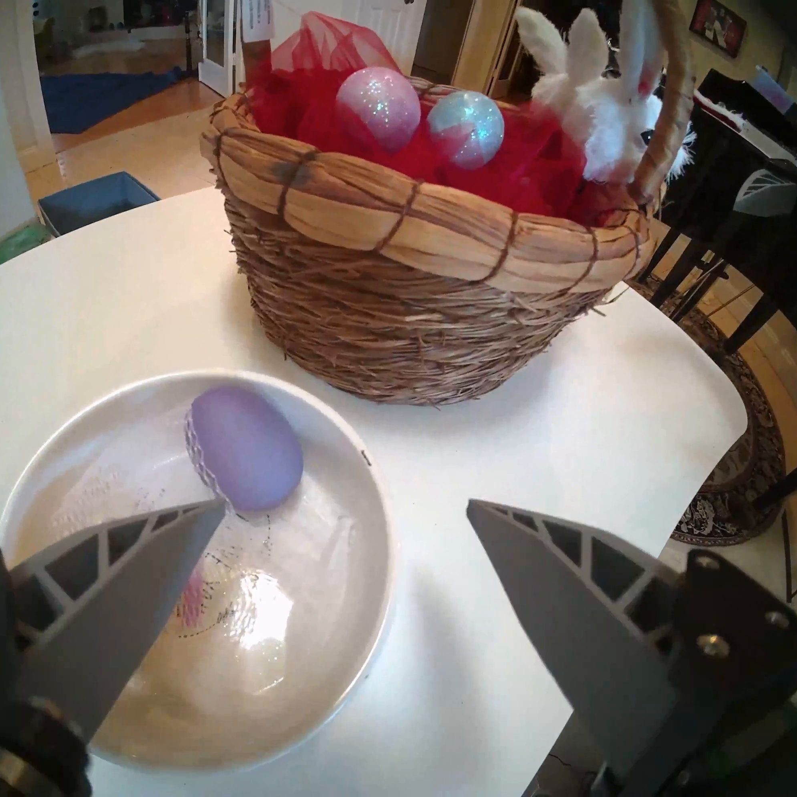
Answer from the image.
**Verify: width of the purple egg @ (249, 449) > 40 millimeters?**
yep

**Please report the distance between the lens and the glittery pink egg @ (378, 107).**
approx. 158 millimeters

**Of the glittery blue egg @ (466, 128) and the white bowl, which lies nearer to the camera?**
the white bowl

